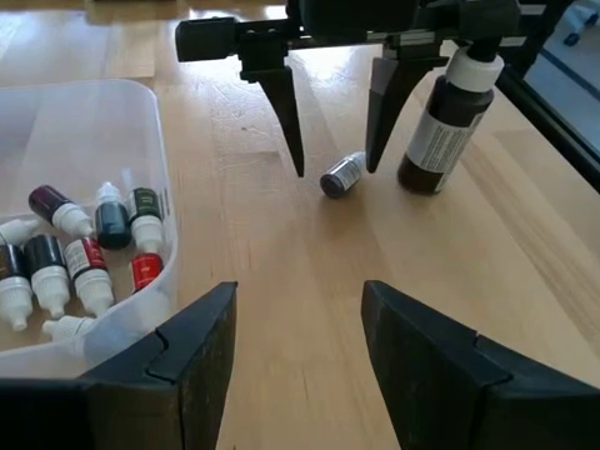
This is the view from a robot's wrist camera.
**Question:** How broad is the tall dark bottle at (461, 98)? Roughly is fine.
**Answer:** 0.03 m

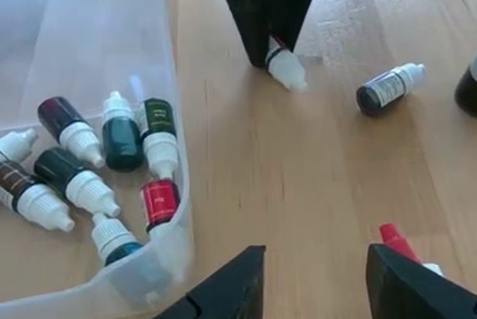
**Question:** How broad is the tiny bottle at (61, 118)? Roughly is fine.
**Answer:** 0.02 m

